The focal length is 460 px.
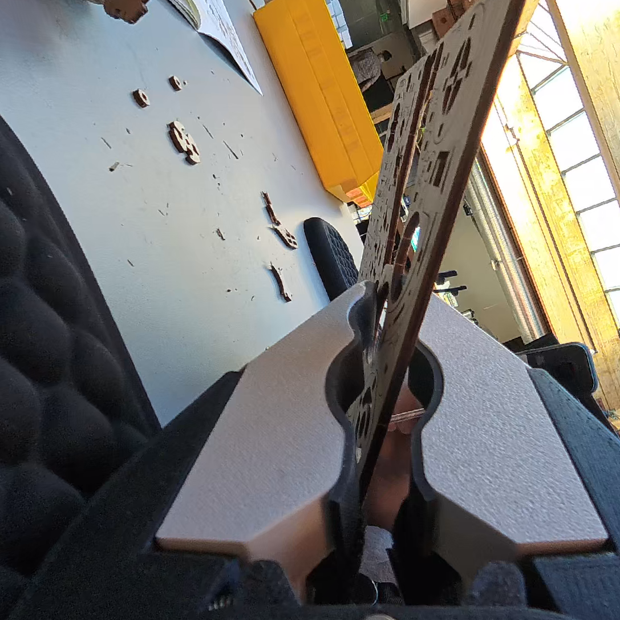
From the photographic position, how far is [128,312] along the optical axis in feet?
0.525

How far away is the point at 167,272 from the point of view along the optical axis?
0.192 metres

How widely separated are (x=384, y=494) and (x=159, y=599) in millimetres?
217

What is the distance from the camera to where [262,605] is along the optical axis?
2.26 inches

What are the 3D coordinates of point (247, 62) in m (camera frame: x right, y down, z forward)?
(-0.057, -0.262, 0.518)

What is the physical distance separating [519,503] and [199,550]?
46mm

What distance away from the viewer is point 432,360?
9.5 centimetres

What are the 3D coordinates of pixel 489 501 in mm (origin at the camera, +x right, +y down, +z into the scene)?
(27, 29, 64)

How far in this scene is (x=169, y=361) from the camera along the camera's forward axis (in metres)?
0.168

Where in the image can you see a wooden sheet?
[442, 138]

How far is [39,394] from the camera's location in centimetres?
9.4

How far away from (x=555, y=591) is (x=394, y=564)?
203mm

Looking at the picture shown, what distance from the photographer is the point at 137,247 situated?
0.588ft

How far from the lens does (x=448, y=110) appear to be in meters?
0.105

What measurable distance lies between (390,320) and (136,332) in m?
0.085
